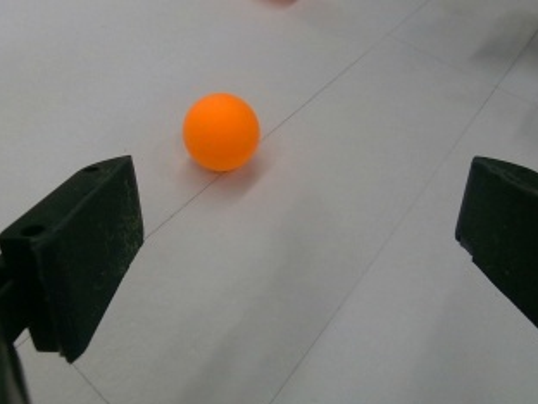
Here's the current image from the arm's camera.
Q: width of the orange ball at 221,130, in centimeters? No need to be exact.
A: 4 cm
